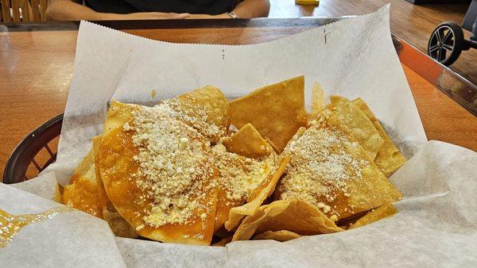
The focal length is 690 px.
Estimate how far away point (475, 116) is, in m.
2.494
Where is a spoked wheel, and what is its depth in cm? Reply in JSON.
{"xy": [446, 43], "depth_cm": 425.2}
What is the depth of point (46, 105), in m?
2.464
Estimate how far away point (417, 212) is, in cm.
199.1
